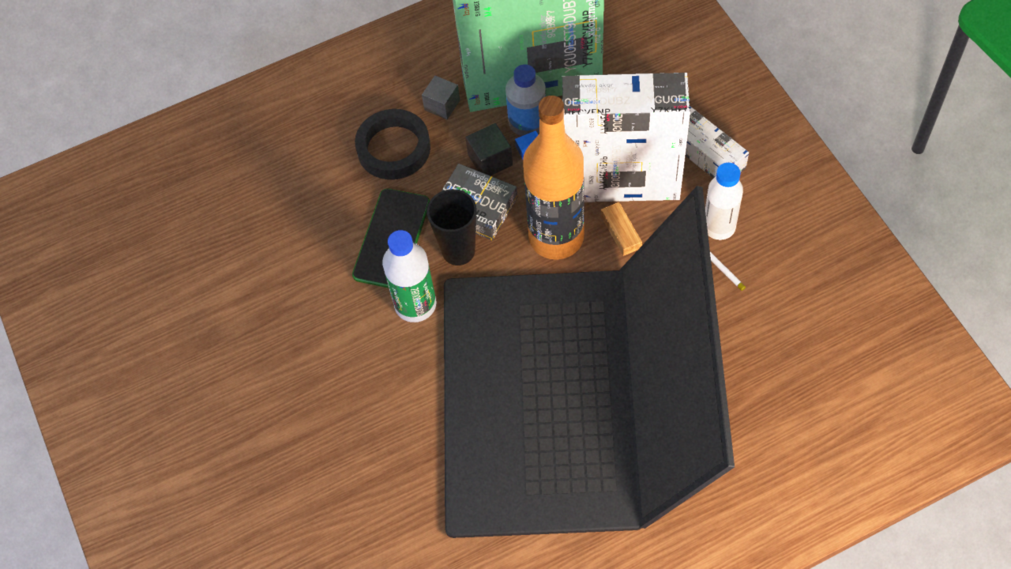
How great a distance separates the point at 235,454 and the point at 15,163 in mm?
1670

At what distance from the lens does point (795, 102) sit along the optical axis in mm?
3042

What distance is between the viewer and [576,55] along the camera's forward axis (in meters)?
1.857

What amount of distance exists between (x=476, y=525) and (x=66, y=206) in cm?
76.3

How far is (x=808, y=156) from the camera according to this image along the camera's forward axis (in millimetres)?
1861

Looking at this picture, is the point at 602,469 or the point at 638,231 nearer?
the point at 602,469

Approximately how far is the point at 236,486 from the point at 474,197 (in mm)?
501

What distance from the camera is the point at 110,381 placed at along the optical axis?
1.753m

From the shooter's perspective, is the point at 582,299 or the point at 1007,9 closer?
the point at 582,299

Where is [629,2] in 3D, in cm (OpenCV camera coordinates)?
(18.8, -42.6, 200.8)

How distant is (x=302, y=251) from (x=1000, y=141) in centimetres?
180.9

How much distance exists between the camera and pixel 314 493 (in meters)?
1.664

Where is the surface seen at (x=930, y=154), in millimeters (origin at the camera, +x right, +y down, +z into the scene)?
(948, -290, 2956)

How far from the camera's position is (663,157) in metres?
1.746

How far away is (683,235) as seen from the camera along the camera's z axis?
1.612 m

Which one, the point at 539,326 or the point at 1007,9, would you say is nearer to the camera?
the point at 539,326

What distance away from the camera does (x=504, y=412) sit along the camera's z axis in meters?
1.689

